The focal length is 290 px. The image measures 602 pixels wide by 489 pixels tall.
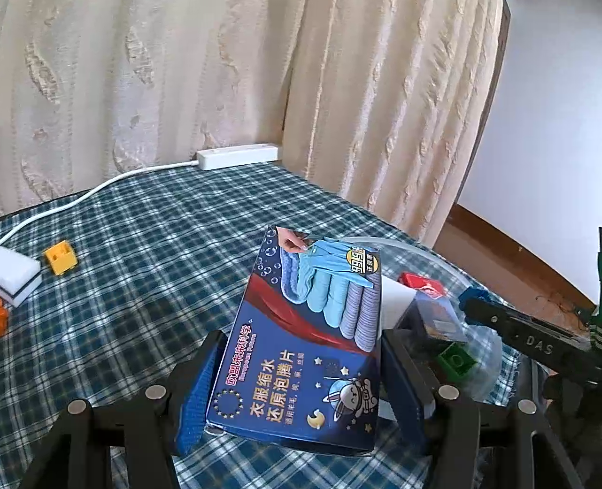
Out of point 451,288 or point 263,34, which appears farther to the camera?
point 263,34

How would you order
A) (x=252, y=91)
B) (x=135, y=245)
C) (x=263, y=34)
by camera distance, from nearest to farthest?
1. (x=135, y=245)
2. (x=263, y=34)
3. (x=252, y=91)

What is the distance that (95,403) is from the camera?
0.149 metres

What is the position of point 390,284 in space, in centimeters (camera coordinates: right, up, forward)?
(8.4, -3.7, 26.0)

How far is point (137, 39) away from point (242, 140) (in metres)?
0.319

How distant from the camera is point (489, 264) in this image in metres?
1.970

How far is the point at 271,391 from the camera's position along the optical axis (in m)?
0.085

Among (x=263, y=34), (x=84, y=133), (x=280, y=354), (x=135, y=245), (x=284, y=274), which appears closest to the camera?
(x=280, y=354)

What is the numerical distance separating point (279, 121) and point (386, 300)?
1.581 ft

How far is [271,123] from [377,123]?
0.317 metres

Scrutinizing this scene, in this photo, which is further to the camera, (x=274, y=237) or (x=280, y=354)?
(x=274, y=237)

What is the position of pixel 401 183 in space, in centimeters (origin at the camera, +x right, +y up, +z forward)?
(36.2, 22.3, 98.0)

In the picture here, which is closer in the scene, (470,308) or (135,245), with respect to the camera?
(470,308)

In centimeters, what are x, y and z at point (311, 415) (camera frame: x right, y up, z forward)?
(0.3, -5.4, 8.0)

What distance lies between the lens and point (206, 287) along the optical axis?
0.272 meters

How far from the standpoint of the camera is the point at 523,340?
13.5cm

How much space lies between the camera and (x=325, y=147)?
25.76 inches

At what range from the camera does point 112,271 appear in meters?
0.265

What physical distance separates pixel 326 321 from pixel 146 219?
1.105ft

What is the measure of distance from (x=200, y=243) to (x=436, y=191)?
48.99 inches

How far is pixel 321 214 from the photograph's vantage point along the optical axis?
0.434 m

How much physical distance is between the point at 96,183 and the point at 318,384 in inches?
19.86

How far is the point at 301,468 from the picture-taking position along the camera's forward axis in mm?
149
